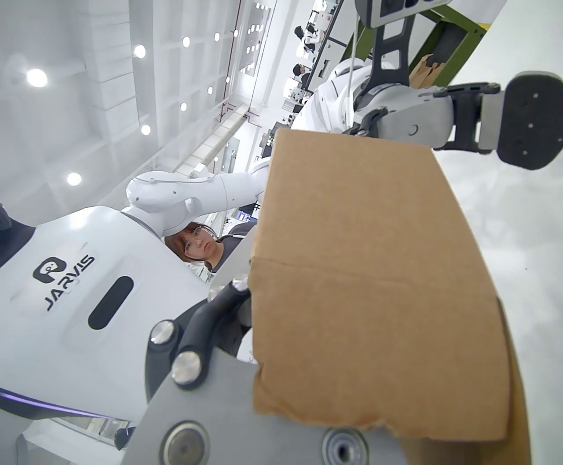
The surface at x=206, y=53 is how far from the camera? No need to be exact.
5.44 m
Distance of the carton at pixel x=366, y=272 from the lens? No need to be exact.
0.06 m
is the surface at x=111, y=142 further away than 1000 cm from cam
no
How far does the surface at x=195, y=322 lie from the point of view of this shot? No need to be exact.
0.07 m
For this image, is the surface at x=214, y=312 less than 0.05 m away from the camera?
no
